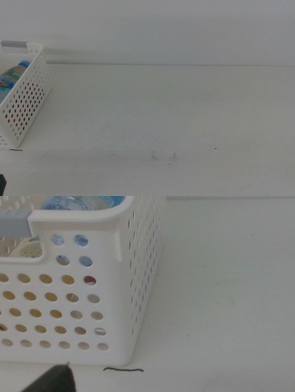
Determine whether the gripper is lined up with the dustbin at (116, 269) to a tolerance of 21 millimeters.
(A) No (B) Yes
A
How far to go forward till I'm level with the dustbin at (116, 269)?
(A) 1332 millimeters (B) 149 millimeters (C) 642 millimeters (D) 309 millimeters
B
